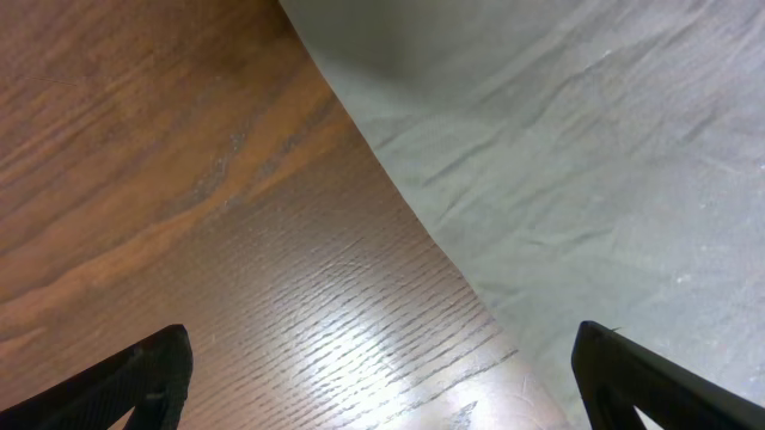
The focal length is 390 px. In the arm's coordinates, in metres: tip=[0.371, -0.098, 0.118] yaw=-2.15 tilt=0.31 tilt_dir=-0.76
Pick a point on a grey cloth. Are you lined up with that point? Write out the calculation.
Grey cloth: at (558, 117)
Where the gripper would land: (367, 248)
Gap right in the image ≈ 0.094 m
Gap up in the image ≈ 0.070 m
Image right, in the arm's axes = (cos(yaw), sin(yaw)) = (cos(-2.15), sin(-2.15)) = (-0.547, -0.837)
Image up, in the arm's axes = (-sin(yaw), cos(yaw)) = (0.837, -0.547)
Move = gap right × image right + gap up × image up = 0.094 × (-0.547, -0.837) + 0.070 × (0.837, -0.547) = (0.007, -0.117) m
Goal = tip + move = (0.371, -0.098) + (0.007, -0.117) = (0.378, -0.215) m
Length of the move = √(0.007² + (-0.117)²) = 0.117 m
Lined up (within 0.02 m)? 0.117 ≥ 0.02, so no
